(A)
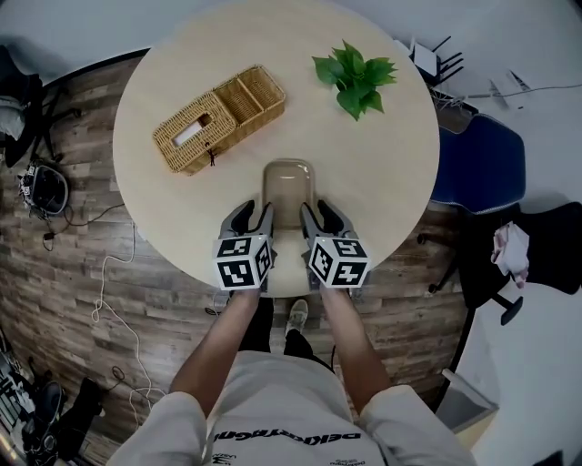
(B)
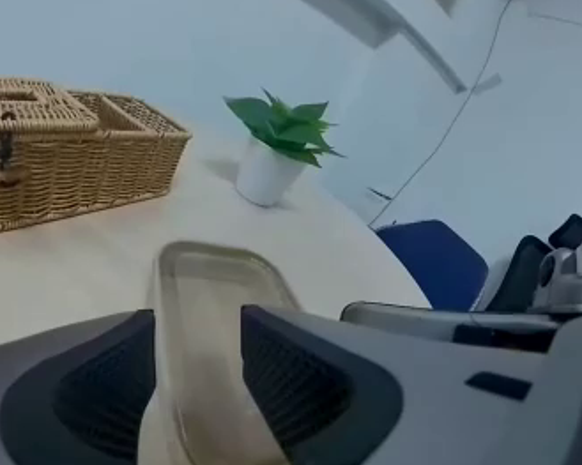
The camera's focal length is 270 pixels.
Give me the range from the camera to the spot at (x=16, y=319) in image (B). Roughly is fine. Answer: Maybe 11 cm.
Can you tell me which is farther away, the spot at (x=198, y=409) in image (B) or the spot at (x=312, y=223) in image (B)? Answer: The spot at (x=312, y=223) in image (B) lies farther out.
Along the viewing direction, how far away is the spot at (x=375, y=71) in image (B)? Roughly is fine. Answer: Estimated at 120 cm.
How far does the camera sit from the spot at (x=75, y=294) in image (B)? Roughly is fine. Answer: 15 cm from the camera.
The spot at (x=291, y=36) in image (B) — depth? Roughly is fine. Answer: 96 cm.
